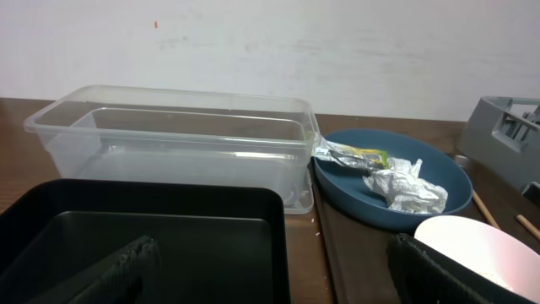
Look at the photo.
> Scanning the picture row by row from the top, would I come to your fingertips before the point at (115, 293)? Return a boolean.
True.
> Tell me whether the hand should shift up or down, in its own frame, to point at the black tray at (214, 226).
Down.
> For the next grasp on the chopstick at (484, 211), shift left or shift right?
Right.
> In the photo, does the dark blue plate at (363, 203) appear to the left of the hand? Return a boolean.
False
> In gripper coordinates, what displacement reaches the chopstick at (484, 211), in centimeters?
28.2 cm right, then 15.6 cm down, then 21.8 cm forward.
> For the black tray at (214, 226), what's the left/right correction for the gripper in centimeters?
6.6 cm left.
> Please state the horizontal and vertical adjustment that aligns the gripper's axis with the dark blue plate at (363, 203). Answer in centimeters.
10.1 cm right, then 11.3 cm down.
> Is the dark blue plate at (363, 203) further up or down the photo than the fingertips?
Up.
